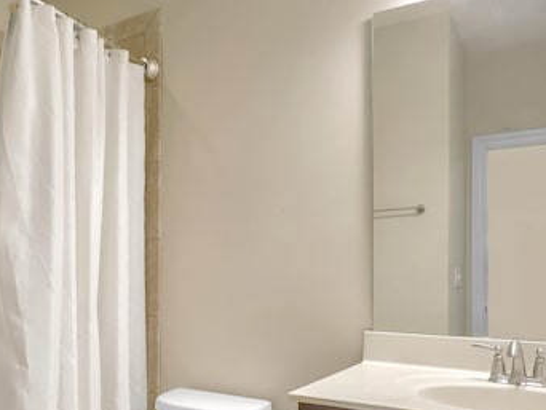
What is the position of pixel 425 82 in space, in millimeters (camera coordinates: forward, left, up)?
(1648, -483, 380)

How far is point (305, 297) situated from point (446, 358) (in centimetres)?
51

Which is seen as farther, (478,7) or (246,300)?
(246,300)

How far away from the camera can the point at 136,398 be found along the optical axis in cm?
191

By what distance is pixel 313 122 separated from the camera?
1820 mm

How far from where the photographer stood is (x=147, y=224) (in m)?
2.15

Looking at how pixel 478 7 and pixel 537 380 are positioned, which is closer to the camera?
pixel 537 380

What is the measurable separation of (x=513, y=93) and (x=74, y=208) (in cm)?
143

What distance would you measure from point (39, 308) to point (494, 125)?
1.49 m

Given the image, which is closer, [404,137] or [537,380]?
[537,380]

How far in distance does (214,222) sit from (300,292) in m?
0.47

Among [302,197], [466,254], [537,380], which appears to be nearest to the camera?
[537,380]

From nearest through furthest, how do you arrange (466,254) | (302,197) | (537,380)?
(537,380) < (466,254) < (302,197)

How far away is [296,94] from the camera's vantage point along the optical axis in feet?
6.12

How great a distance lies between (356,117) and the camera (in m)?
1.74

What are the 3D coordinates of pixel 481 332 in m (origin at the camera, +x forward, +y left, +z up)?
(1.46, -0.62, -0.38)

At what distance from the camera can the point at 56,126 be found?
5.33 feet

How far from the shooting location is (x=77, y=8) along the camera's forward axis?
2.55 m

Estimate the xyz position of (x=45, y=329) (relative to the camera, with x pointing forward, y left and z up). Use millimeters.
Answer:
(1497, 699, -385)

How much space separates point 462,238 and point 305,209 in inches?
21.1

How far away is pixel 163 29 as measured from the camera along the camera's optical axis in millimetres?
2237

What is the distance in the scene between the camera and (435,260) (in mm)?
1563

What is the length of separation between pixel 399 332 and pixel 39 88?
1389 mm
